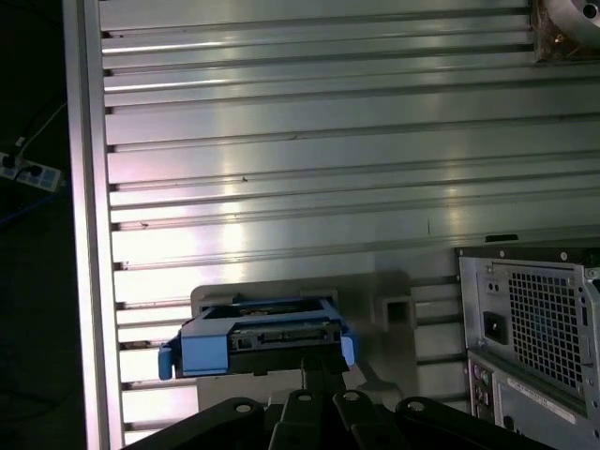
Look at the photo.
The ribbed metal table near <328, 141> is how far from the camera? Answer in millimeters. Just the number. 383
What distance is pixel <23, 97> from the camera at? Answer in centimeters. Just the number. 120
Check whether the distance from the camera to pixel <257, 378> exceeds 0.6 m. No
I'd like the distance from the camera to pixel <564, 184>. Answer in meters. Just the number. 0.39
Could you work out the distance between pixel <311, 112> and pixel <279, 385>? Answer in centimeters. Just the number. 27
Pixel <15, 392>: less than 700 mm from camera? No
